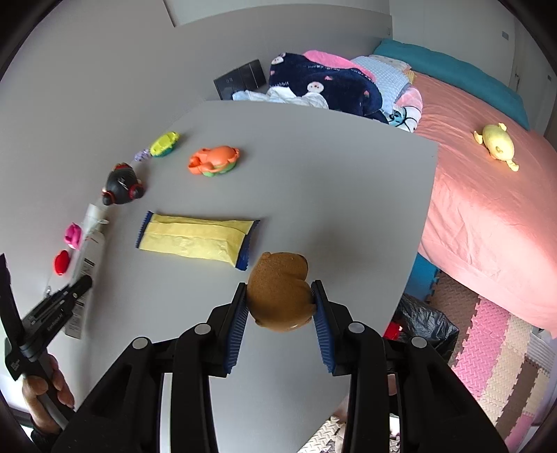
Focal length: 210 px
Prompt: Give me the direct distance from the surface at [348, 329] to the surface at [214, 297]. Round it. Say it as you would aloud.
Response: thirteen centimetres

Prompt: How far from the camera would you say the surface at [348, 329] is? Round it. Say it as you would aloud.
Response: eight centimetres

Prompt: Which is closer to the camera if you compare the surface at [203, 126] and the surface at [177, 267]?
Response: the surface at [177, 267]

Prompt: Which is closest to the camera between the surface at [173, 124] and the surface at [240, 75]?
Response: the surface at [173, 124]

